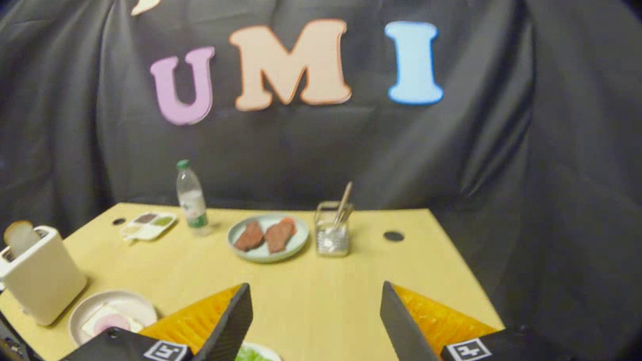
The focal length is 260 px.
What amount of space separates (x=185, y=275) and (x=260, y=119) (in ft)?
1.865

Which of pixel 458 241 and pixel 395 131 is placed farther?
pixel 458 241

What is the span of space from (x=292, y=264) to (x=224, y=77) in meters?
0.685

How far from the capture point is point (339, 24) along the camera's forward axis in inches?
25.94

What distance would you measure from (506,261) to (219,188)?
1.140 m

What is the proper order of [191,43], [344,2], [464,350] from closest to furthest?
[464,350] → [344,2] → [191,43]

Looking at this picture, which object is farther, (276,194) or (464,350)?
(276,194)

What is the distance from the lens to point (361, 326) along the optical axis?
0.355 meters

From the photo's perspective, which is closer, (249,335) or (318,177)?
(249,335)

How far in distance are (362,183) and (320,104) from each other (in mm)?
314

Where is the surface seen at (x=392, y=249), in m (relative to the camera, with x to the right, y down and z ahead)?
(0.167, 0.184, 0.569)

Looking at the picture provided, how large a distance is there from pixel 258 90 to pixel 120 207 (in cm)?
77.0

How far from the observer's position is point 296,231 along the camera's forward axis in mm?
654

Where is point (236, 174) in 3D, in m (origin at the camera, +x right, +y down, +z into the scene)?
(-0.294, -0.025, 0.873)

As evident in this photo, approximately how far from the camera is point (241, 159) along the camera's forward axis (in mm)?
851

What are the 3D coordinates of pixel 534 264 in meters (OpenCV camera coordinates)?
(0.732, 0.320, 0.619)

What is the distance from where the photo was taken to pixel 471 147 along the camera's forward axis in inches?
28.68

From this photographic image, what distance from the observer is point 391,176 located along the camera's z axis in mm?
800

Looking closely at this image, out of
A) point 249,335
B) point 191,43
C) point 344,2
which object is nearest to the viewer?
point 249,335

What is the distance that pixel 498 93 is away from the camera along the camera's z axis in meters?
0.642

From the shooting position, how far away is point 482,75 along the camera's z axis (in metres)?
0.625

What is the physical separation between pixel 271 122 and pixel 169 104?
16.23 inches

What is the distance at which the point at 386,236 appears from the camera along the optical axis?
625mm
